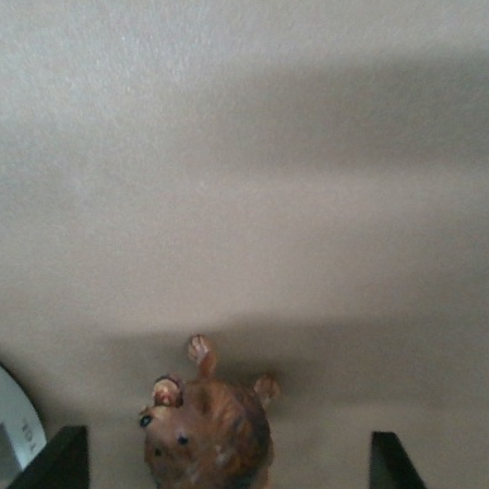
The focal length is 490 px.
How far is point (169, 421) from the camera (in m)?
0.129
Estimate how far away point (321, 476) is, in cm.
20.9
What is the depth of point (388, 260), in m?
0.173
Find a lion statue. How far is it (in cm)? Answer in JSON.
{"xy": [212, 445], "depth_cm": 12.9}
